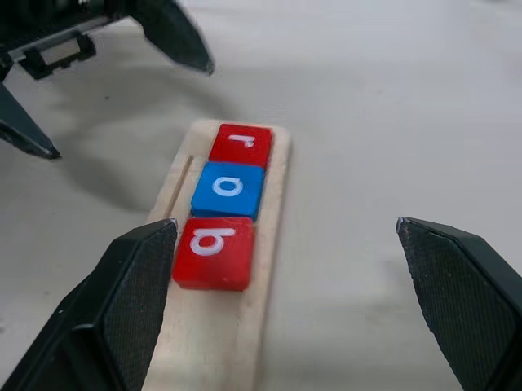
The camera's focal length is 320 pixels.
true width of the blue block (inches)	1.3
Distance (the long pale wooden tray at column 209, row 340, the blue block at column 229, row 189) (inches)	2.7
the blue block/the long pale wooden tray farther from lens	blue block
